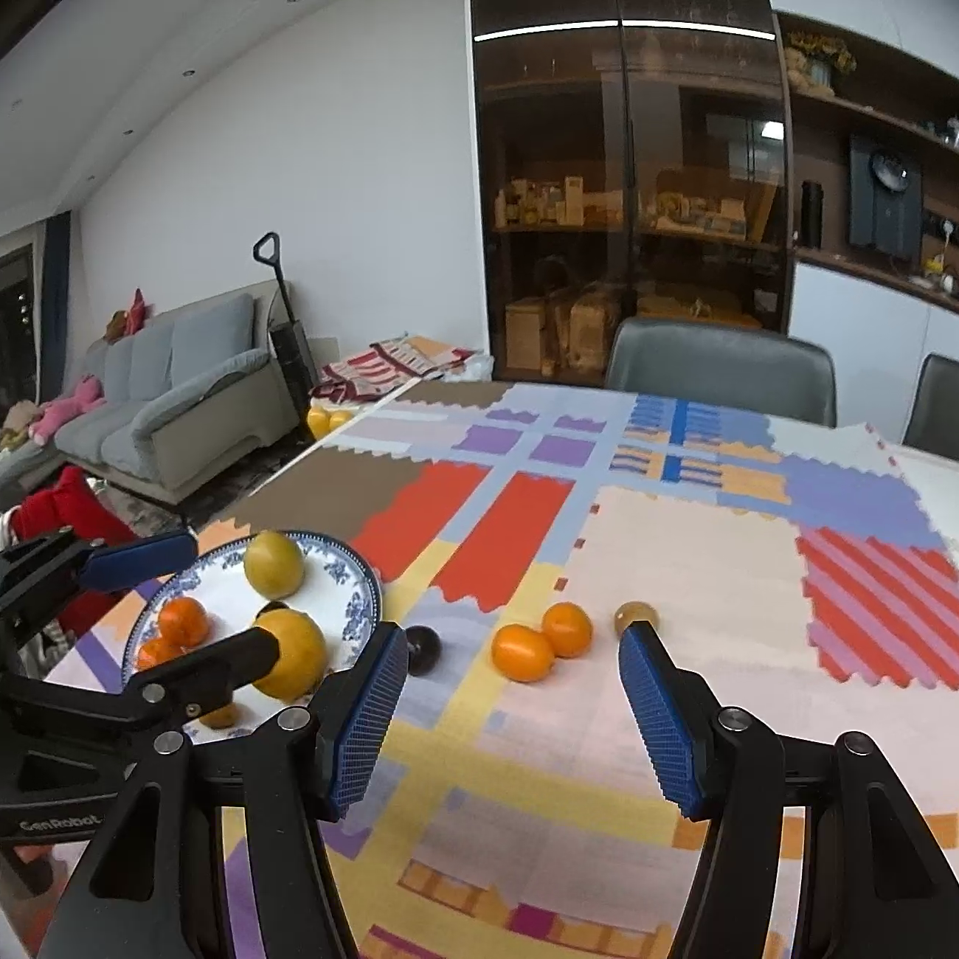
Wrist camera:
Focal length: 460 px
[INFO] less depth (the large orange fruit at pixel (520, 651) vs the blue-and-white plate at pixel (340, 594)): the large orange fruit
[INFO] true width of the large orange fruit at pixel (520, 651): 4 centimeters
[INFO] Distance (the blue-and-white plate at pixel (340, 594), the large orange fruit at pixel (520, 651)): 15 centimeters
